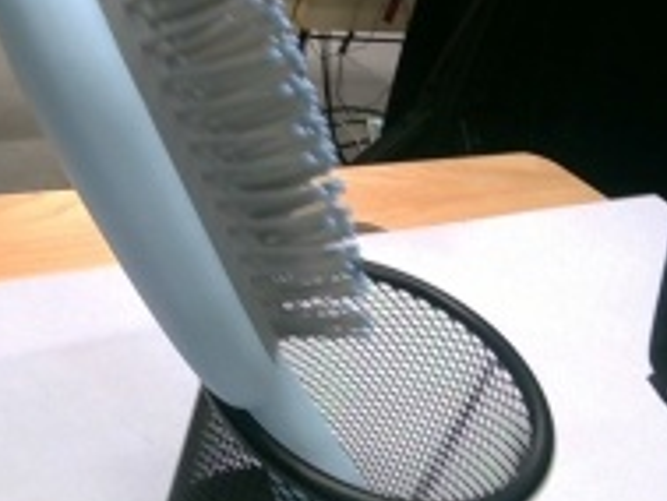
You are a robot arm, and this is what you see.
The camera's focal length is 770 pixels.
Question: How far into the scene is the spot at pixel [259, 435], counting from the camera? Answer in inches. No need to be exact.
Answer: 6 inches.

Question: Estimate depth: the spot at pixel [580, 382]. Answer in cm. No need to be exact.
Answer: 39 centimetres.

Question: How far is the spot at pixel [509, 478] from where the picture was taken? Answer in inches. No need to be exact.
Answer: 7 inches.

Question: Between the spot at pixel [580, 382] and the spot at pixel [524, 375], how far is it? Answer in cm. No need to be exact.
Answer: 19 centimetres.

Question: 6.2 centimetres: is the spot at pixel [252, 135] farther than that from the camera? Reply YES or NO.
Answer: YES.

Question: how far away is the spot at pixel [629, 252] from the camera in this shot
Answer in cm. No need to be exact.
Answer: 51 centimetres.

